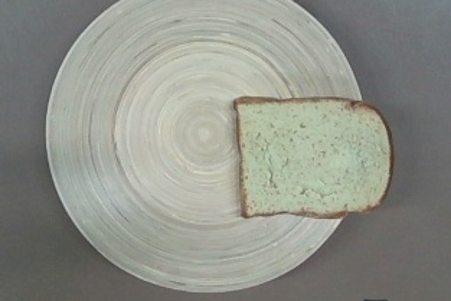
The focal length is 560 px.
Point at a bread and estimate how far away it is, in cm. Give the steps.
Location: (314, 154)
Edges: (240, 156), (393, 159)
Size in the image = √((393 − 240)² + (159 − 156)²) = 153 px
Real size ≈ 14.0 cm
Depth = focal length × real size / size in the image = 560 × 14.0 / 153 = 51.2 cm
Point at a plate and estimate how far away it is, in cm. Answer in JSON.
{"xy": [149, 82], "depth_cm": 54.6}
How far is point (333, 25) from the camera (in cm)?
54.7
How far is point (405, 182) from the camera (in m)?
0.557
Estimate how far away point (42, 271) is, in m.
0.577
